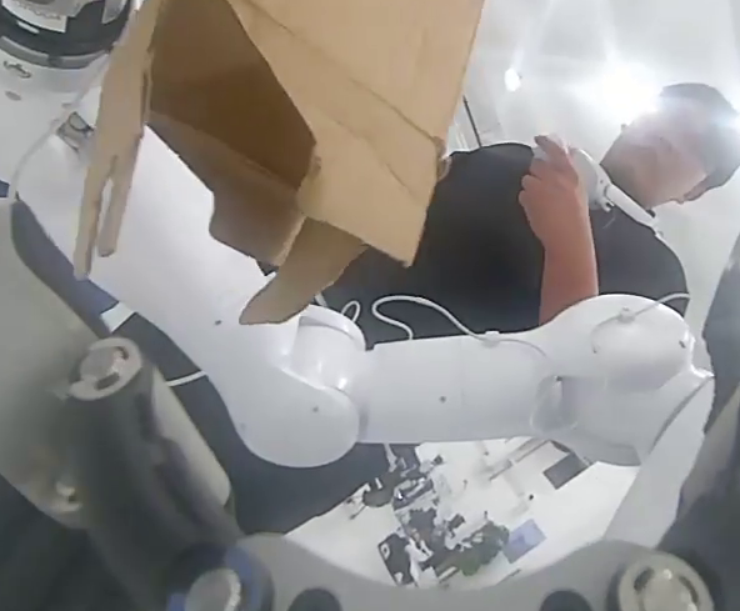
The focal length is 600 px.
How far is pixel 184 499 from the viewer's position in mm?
77

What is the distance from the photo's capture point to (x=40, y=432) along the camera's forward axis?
8.3cm

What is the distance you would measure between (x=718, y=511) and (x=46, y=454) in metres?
0.083

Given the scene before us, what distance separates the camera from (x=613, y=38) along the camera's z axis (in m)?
5.498

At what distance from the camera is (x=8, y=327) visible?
0.288 feet

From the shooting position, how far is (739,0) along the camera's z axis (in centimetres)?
449.0

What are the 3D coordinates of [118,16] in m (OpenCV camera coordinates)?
(-0.117, -0.132, 0.269)

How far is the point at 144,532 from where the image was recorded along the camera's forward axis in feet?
0.243

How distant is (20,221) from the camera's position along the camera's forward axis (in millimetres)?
102

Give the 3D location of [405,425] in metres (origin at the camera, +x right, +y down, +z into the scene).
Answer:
(0.032, 0.103, 0.541)

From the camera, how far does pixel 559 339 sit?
1.695ft

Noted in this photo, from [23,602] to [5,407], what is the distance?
0.077ft

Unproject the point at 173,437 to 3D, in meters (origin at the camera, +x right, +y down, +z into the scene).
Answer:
(-0.025, 0.016, 0.082)

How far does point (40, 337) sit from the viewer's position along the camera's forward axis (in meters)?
0.087
